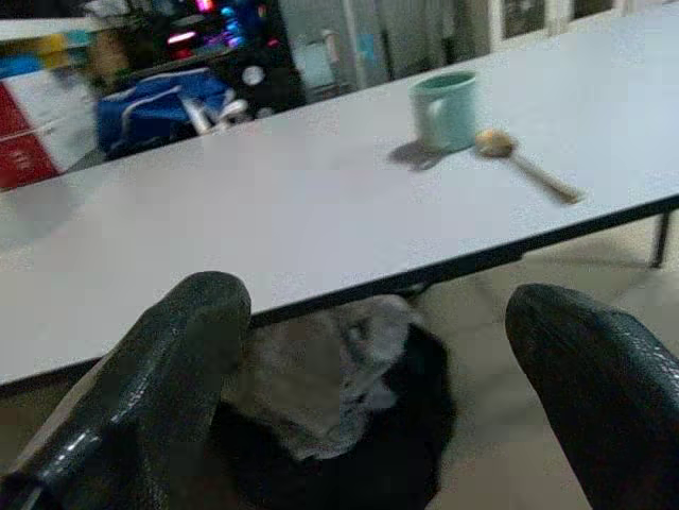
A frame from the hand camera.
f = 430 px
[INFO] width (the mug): 2.8 inches.
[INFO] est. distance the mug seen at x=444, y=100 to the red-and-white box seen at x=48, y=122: 37.8 inches.
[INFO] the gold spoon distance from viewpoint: 18.9 inches.
